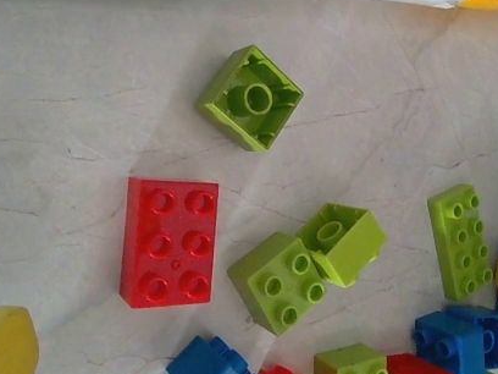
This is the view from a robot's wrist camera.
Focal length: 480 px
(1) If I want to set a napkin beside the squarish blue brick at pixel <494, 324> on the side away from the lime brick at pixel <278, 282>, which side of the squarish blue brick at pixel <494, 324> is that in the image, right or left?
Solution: right
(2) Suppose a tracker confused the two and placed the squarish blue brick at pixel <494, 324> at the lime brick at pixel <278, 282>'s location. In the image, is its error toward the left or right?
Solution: left
